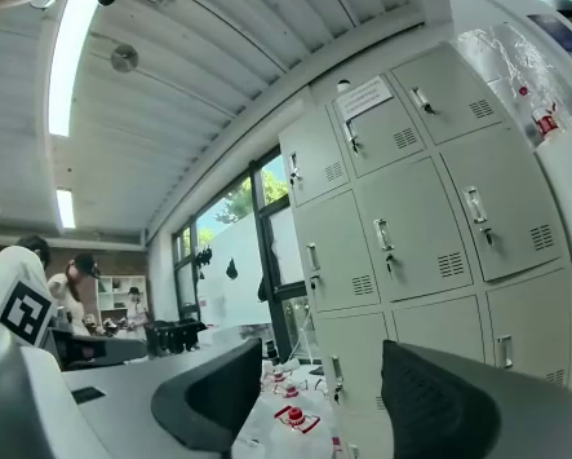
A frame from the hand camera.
Which object, point (174, 309) or the paper notice located at (362, 98), has more distance to the camera?
Answer:
Point (174, 309) lies farther out.
What distance is point (227, 203) from the camera at?
Answer:
Around 8.8 ft.
How far is point (156, 179) from me, looking through this camera?
Answer:
That's 8.9 ft.
Report the depth value at point (355, 78).
Answer:
4.1 ft, roughly.
Work out how far point (415, 326) is from point (355, 78).
Answer:
Around 5.5 ft, point to point.
